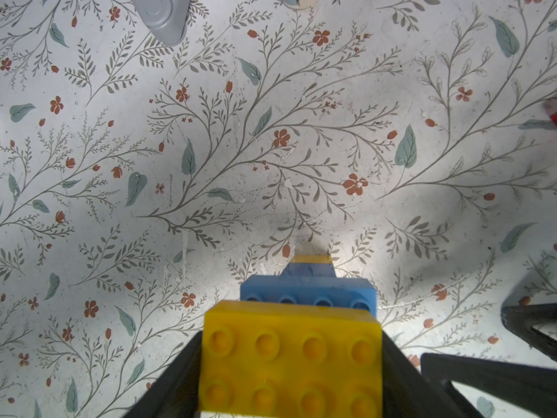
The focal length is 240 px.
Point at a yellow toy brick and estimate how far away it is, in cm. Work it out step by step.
Location: (292, 360)
Edge pixels: (201, 354), (381, 367)
Span in the image = √((381 - 201)² + (367 - 354)²) = 180 px
Real span ≈ 5.8 cm
Distance = focal length × real span / span in the image = 240 × 5.8 / 180 = 7.7 cm
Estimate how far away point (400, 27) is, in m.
0.200
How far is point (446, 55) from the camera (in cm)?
19.4
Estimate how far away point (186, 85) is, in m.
0.227
